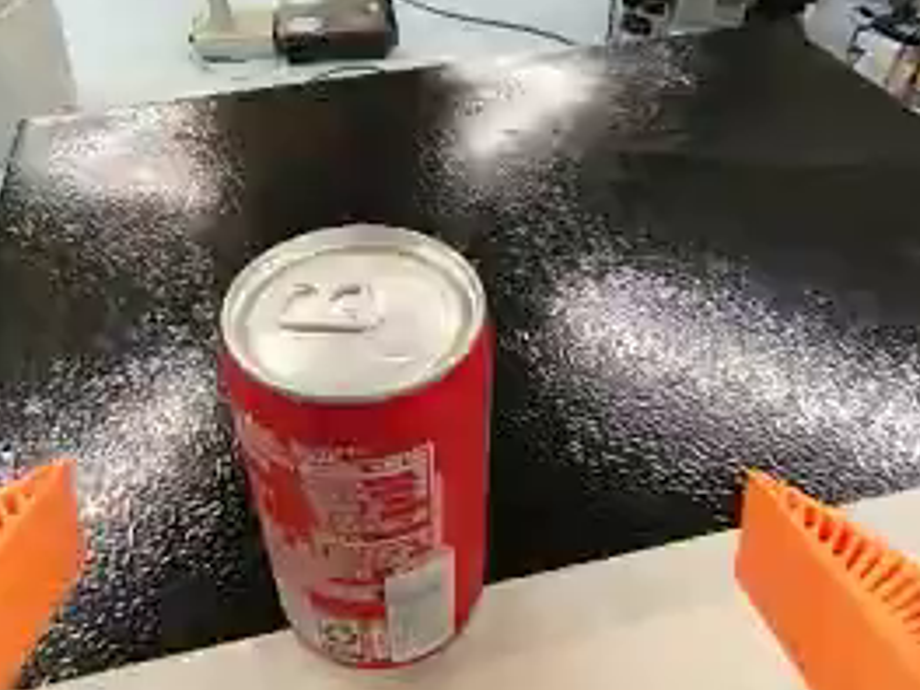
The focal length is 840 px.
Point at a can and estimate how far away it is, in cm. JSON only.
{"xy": [362, 478], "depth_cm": 17.2}
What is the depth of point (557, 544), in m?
0.252
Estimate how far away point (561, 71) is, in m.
0.491
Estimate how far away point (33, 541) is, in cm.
15.8
